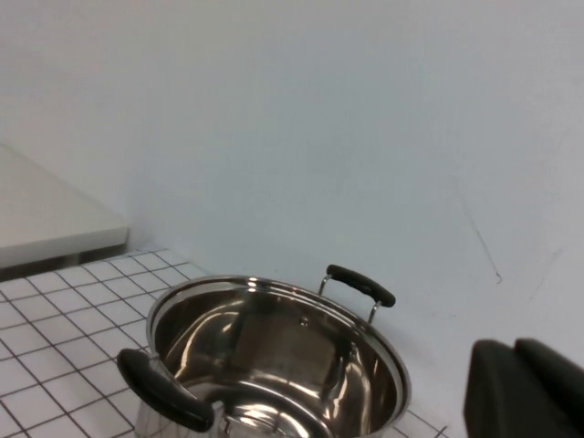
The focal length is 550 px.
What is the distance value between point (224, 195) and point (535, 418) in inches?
27.82

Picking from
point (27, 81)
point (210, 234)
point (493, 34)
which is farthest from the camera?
point (27, 81)

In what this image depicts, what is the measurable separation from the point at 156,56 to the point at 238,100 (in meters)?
0.16

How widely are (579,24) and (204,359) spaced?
453 millimetres

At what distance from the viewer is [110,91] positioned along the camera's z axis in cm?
87.0

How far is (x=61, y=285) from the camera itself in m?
0.68

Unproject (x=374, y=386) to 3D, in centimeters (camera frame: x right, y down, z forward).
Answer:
(7.7, 14.1, 50.3)

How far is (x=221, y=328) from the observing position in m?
0.54

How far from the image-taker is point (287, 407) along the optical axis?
21.88 inches

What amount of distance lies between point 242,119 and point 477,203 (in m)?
0.32

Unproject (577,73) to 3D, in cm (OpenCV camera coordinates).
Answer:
(25.0, -13.8, 48.7)

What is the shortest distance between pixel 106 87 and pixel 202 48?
21.4cm

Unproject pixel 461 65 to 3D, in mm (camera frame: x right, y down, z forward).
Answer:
(168, -163, 546)

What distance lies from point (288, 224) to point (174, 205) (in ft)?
0.70

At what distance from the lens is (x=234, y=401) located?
1.809 feet

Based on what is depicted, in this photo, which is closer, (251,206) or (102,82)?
(251,206)

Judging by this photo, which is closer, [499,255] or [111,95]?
[499,255]

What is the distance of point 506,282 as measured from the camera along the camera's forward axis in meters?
0.56

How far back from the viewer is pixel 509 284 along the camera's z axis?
559mm

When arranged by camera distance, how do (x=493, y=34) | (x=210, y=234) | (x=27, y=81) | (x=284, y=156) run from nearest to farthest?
1. (x=493, y=34)
2. (x=284, y=156)
3. (x=210, y=234)
4. (x=27, y=81)

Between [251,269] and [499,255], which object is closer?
[499,255]

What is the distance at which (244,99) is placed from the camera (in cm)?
71.9

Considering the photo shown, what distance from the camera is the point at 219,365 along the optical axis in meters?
0.55
